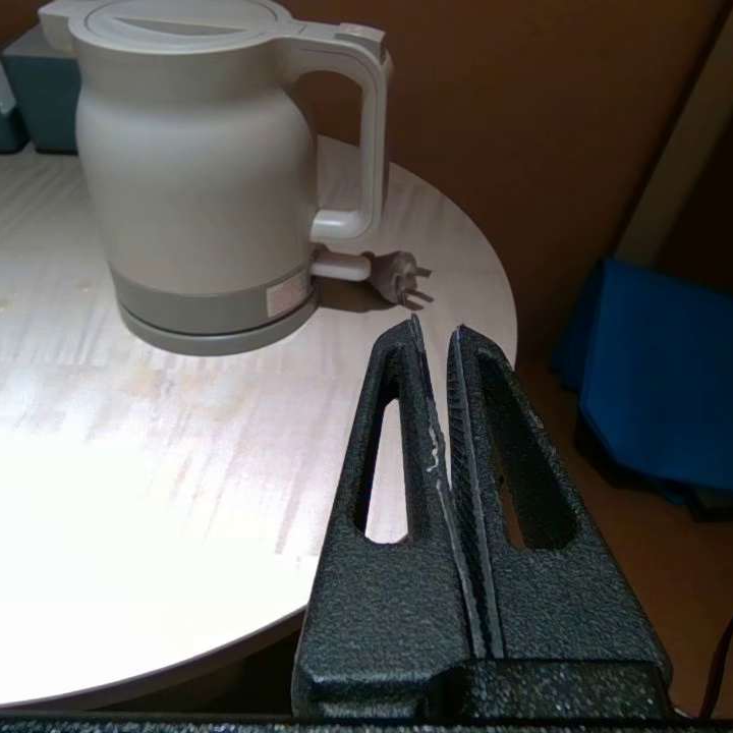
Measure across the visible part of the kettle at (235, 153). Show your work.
Physical size ~ 17.6 cm
Edges: (89, 192), (386, 114)
Size in the image = sqrt((386 - 89)**2 + (192 - 114)**2) = 307 px
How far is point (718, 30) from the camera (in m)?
0.667
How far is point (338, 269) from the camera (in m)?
0.430
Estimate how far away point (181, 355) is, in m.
0.429
